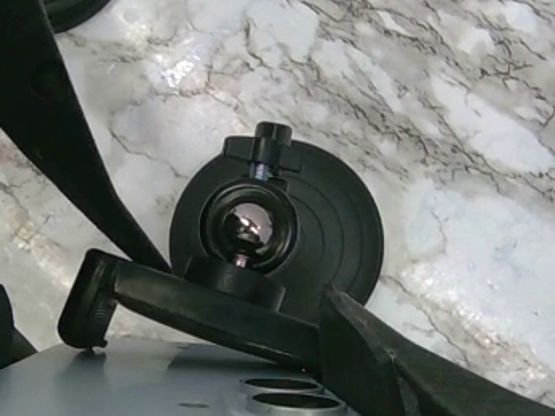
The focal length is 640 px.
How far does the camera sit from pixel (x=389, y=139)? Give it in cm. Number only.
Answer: 35.2
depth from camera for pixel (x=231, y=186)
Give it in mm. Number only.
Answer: 175
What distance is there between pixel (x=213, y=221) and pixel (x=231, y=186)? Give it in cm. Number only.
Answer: 1.1
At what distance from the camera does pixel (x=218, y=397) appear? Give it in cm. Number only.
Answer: 11.4
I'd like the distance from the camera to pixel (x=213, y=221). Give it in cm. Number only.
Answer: 17.3
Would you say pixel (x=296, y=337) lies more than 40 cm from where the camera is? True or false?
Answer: False
